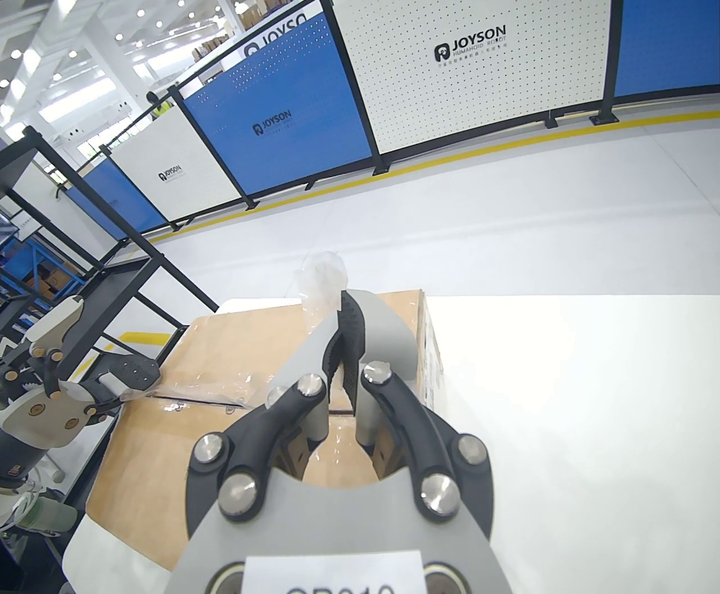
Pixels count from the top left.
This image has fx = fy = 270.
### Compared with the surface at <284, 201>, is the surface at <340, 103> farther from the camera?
no

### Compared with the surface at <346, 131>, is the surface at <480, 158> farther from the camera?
no

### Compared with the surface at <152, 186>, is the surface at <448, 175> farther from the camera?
no

